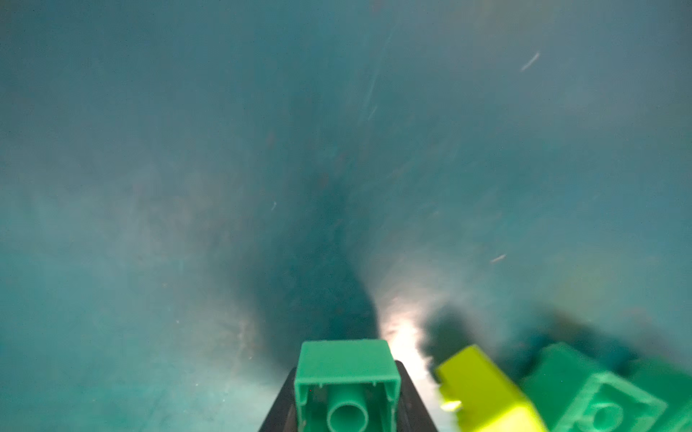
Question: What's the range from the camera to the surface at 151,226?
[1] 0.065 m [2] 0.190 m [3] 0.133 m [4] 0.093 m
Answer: [4]

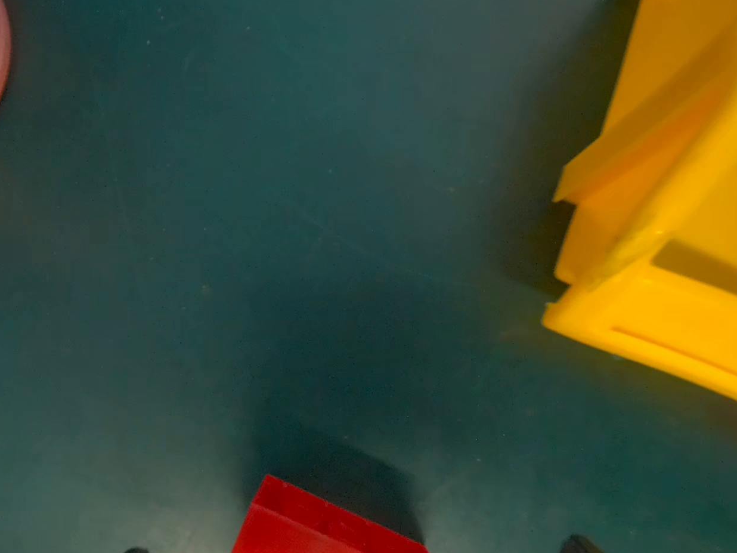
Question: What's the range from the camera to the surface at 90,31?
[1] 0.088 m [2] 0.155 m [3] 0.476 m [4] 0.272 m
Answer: [2]

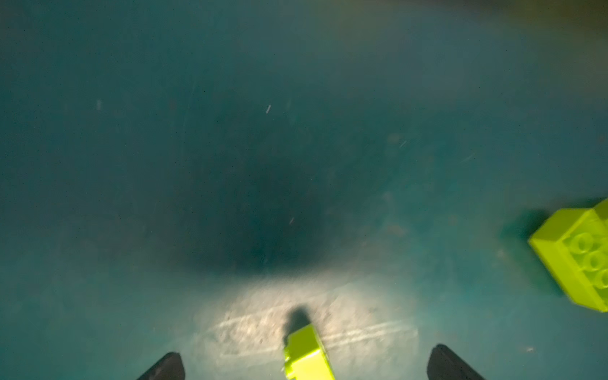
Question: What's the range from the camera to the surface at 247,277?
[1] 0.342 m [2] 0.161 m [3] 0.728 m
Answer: [2]

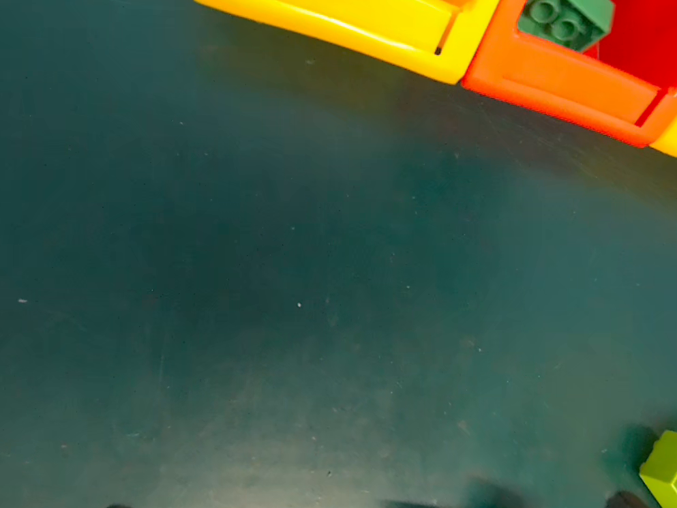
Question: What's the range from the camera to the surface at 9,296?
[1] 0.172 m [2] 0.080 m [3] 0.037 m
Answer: [1]

